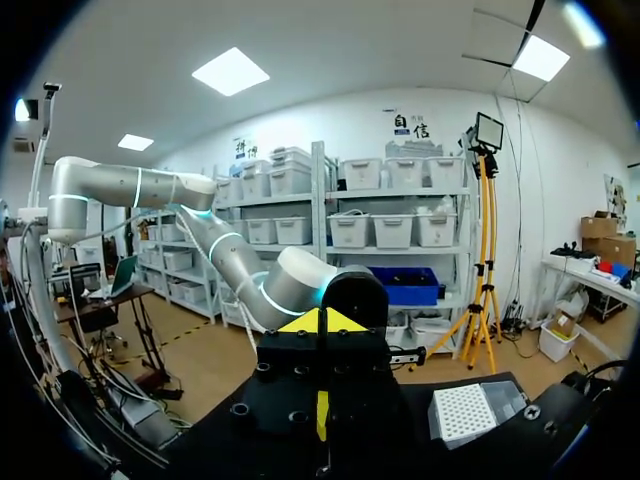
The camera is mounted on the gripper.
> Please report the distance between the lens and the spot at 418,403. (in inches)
12
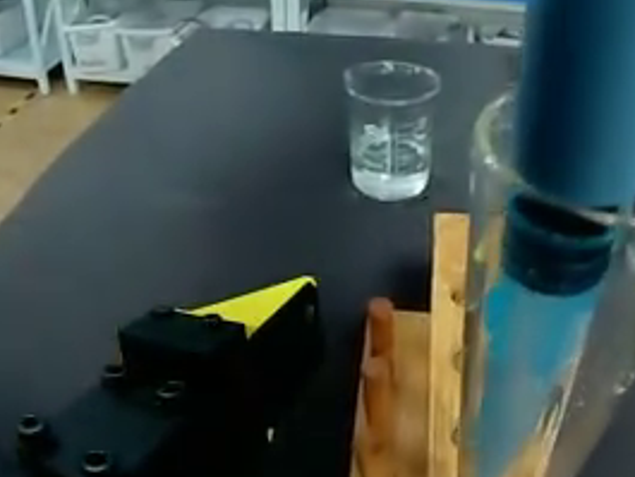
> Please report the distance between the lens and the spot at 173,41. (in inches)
72
